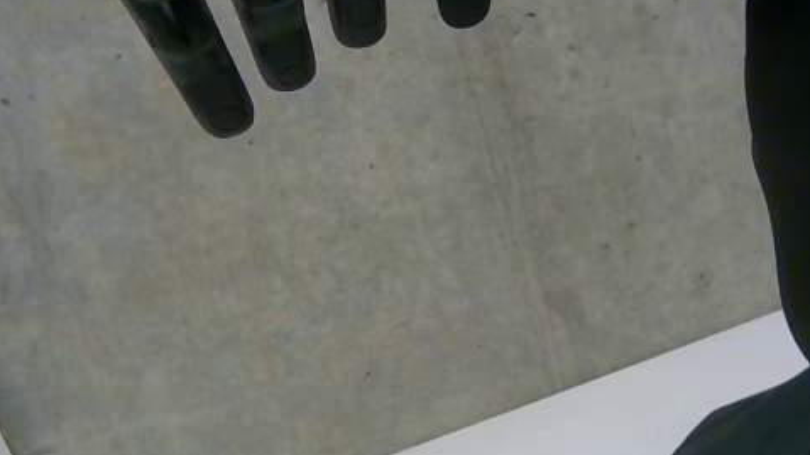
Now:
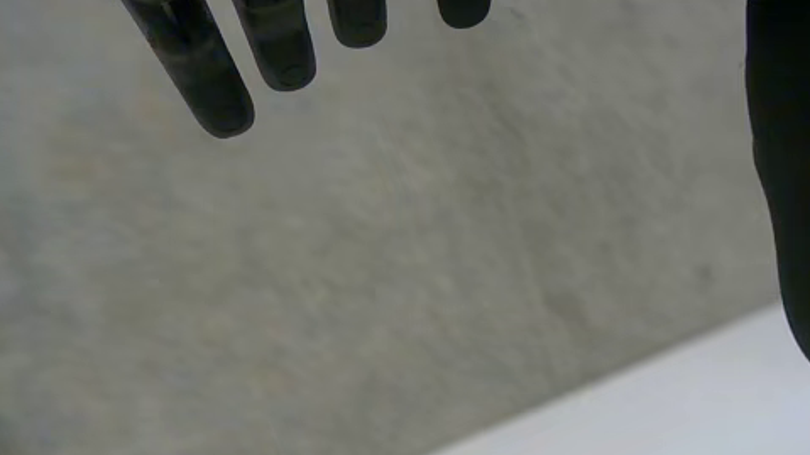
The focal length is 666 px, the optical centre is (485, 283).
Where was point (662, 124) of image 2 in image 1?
[668, 130]
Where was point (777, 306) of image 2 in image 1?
[775, 312]
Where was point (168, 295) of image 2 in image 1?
[177, 276]
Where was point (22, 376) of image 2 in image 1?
[34, 348]
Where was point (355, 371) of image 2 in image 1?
[356, 358]
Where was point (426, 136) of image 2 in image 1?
[436, 131]
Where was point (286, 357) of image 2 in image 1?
[289, 342]
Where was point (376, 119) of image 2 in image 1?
[387, 113]
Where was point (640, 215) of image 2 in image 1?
[642, 219]
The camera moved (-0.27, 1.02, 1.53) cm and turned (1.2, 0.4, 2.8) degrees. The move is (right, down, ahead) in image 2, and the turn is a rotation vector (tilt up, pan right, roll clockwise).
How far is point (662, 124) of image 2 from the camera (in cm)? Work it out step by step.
Match in image 1: (668, 130)
Lens distortion: small
With the camera's turn undone = (668, 130) rotated by (-1.2, -0.4, -2.8) degrees = (655, 136)
Shift in y = 136 - 124 = 12 px
Pixels from centre = 136 - 283 = -147 px
Depth = (focal length * move down - pixels from centre * move ahead) / shift = (666 * 1.02 - (-147) * 1.53) / 12 = (679.32 - (-224.91)) / 12 = 904.23 / 12 = 75.4 cm
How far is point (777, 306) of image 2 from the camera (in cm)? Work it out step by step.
Match in image 1: (775, 312)
Lens distortion: small
With the camera's turn undone = (775, 312) rotated by (-1.2, -0.4, -2.8) degrees = (771, 312)
Shift in x = 771 - 777 = -6 px, too small to triangulate
Depth ≈ 82.9 cm
